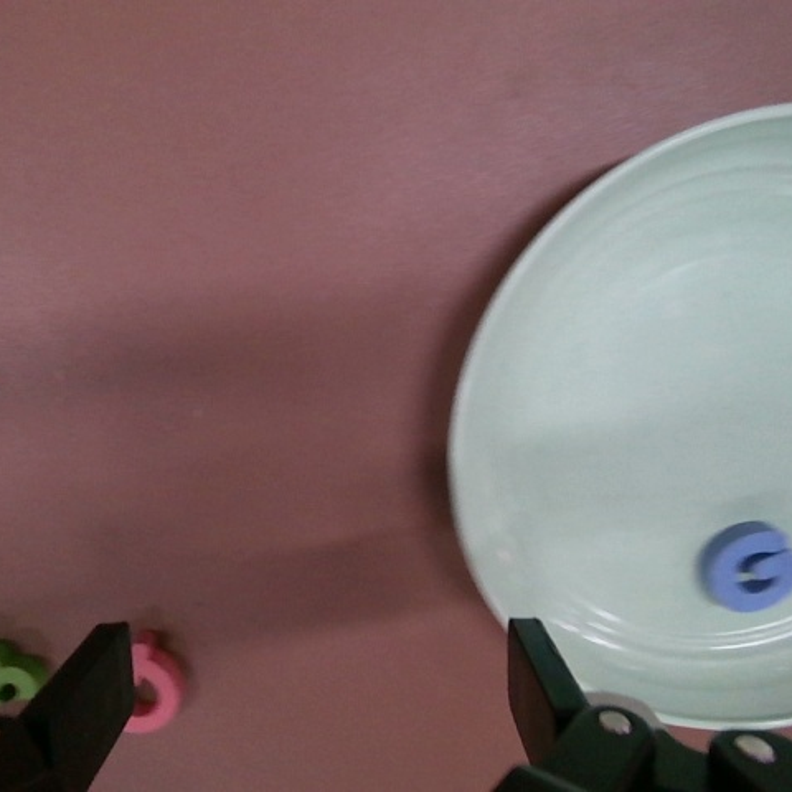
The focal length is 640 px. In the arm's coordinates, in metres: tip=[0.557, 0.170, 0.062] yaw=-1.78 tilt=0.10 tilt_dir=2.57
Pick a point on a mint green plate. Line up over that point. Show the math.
Mint green plate: at (675, 375)
Going straight down, the gripper lands at: (336, 527)
Error right in the picture ≈ 0.115 m
Error up in the picture ≈ 0.055 m
Picture right, in the arm's axes = (cos(yaw), sin(yaw)) = (cos(-1.78), sin(-1.78)) = (-0.208, -0.978)
Picture up, in the arm's axes = (-sin(yaw), cos(yaw)) = (0.978, -0.208)
Move = error right × picture right + error up × picture up = 0.115 × (-0.208, -0.978) + 0.055 × (0.978, -0.208) = (0.030, -0.124) m
Goal = tip + move = (0.557, 0.170) + (0.030, -0.124) = (0.587, 0.046) m
Distance to move = √(0.030² + (-0.124)²) = 0.128 m
Lined up before moving (within 0.02 m)? 0.128 ≥ 0.02, so no
